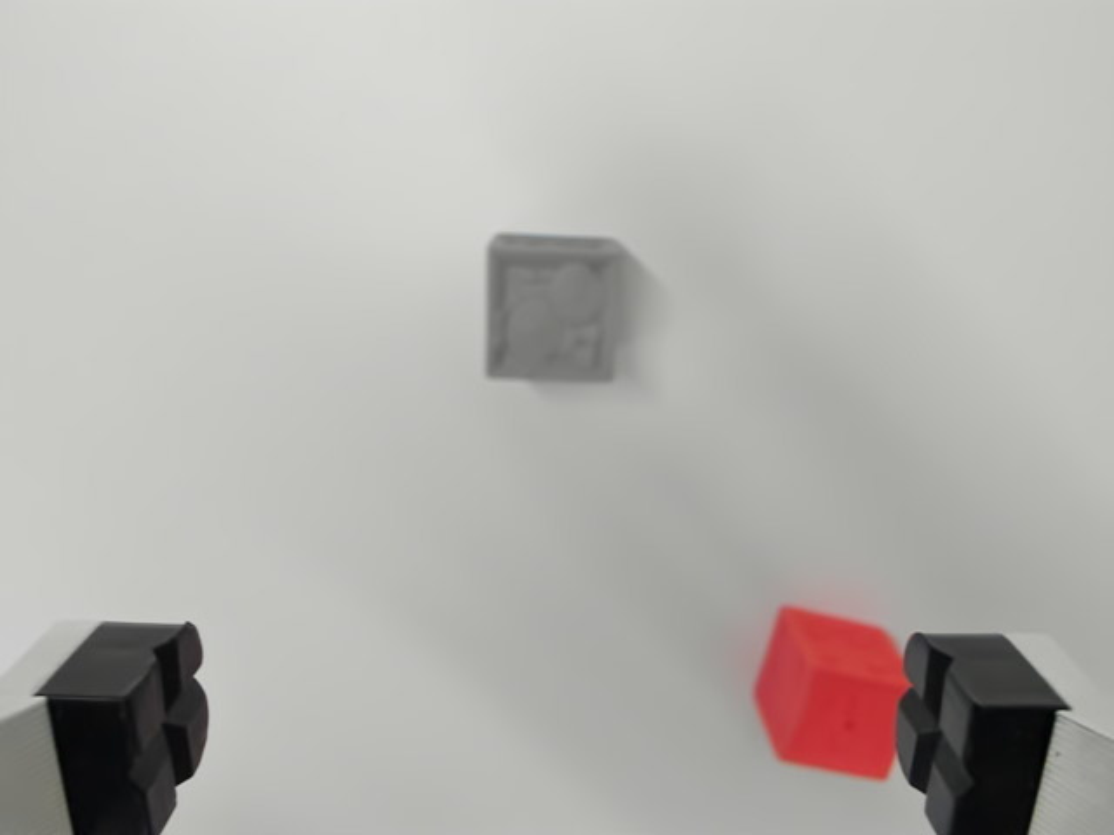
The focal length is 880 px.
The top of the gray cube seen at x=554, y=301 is 2.0 in above the work surface.
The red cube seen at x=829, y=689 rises 2.2 in from the work surface.
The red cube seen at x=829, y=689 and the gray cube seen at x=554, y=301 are 8.6 in apart.
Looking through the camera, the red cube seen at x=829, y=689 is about 15.9 in away.
